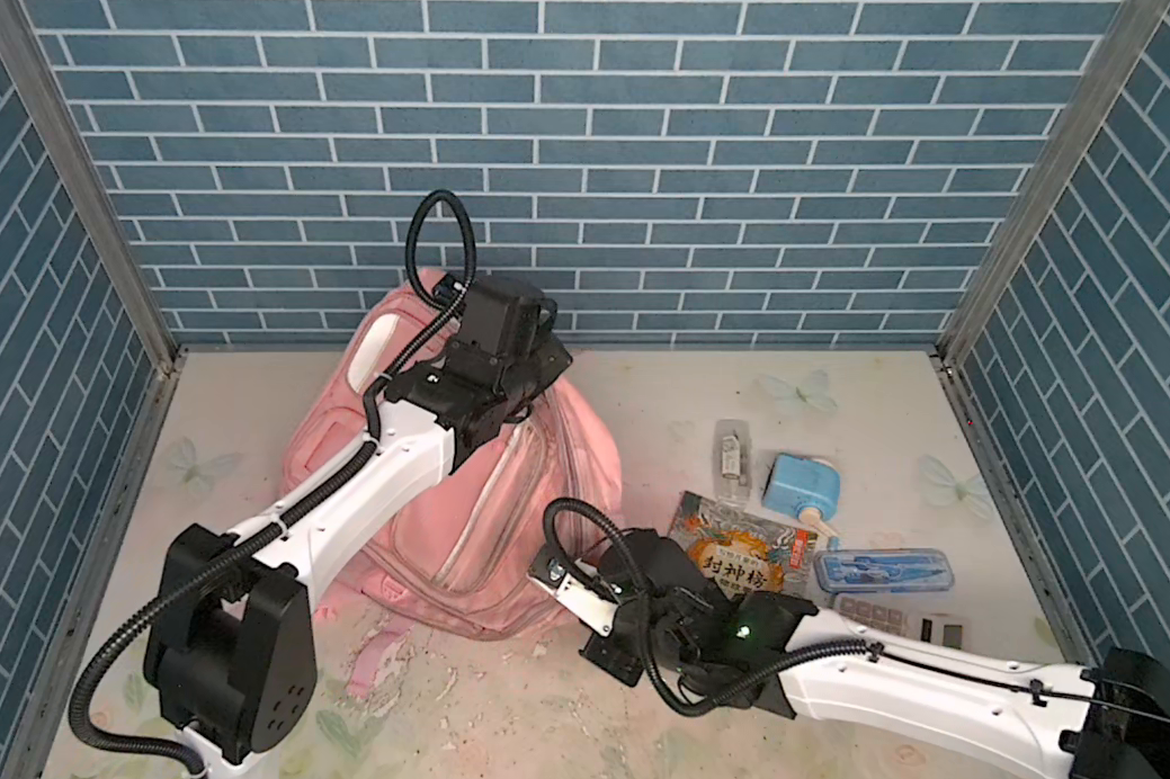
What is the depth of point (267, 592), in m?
0.484
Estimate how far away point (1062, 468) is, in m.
1.040
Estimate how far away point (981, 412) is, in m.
1.226
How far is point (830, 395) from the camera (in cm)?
119.3
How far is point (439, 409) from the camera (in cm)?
63.1
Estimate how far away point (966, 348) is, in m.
1.249
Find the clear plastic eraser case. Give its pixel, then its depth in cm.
(734, 438), 111.6 cm
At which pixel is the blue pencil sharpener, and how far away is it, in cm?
(795, 483), 102.5 cm
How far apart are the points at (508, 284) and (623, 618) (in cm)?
30.7
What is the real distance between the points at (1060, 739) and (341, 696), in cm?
67.9
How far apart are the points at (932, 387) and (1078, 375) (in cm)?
22.5
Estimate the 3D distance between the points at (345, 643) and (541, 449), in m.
0.322
